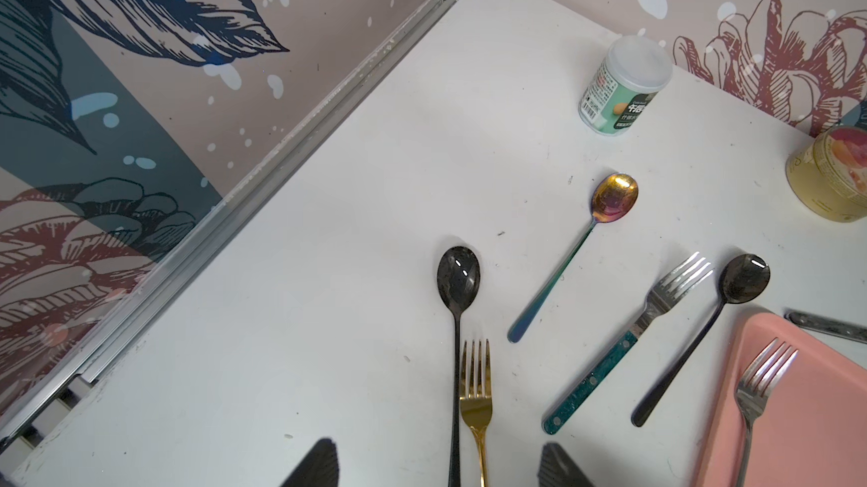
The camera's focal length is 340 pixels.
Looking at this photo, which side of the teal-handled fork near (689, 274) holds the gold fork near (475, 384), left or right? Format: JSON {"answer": "left"}
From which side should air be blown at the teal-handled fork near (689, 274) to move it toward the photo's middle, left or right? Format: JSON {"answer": "right"}
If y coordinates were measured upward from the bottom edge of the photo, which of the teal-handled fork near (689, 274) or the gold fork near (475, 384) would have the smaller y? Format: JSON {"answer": "the gold fork"}
